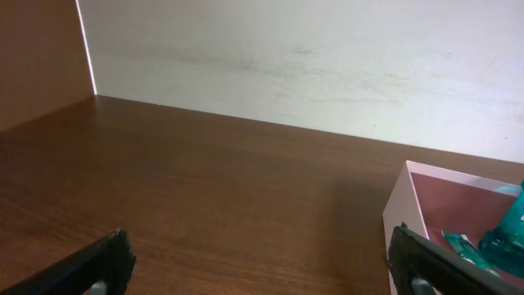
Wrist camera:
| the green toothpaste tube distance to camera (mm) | 335 |
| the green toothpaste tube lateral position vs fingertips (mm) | 251 right |
